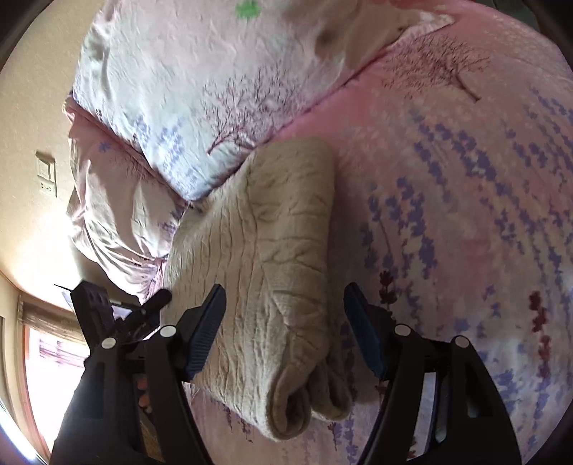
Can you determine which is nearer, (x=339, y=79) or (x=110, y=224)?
(x=339, y=79)

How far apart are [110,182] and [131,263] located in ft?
0.762

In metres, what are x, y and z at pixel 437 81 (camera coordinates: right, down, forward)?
(0.120, -0.121, 0.110)

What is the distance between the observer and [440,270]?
92mm

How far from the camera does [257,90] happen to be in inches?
7.20

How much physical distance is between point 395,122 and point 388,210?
7.3 centimetres

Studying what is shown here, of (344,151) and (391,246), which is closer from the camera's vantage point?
(391,246)

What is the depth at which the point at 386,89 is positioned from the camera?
5.80 inches

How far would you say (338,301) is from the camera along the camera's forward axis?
5.26 inches

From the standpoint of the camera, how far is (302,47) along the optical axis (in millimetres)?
145

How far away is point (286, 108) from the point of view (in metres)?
0.205

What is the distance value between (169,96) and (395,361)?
29.1 centimetres

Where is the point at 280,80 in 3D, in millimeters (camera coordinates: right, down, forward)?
(-5, -147, 174)

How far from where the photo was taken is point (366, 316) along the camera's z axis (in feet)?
0.275

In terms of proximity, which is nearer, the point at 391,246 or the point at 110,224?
the point at 391,246

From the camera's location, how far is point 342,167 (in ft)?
0.539

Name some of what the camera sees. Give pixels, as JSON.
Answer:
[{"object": "bright window", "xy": [54, 361]}, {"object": "wall switch", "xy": [47, 177]}]

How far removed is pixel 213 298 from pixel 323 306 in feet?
0.170
